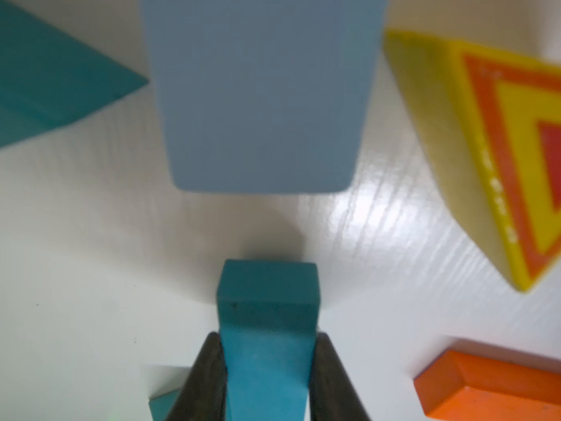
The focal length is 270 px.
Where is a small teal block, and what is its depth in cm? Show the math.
Location: (267, 292)
Edge pixels: (223, 347), (313, 351)
Size in the image = √((313 − 223)² + (351 − 347)²) = 90 px
Actual size ≈ 2.7 cm
Depth = focal length × actual size ÷ size in the image = 270 × 2.7 ÷ 90 = 8.1 cm
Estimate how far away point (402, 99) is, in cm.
6.5
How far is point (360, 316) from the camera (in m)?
0.107
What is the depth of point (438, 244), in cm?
8.8
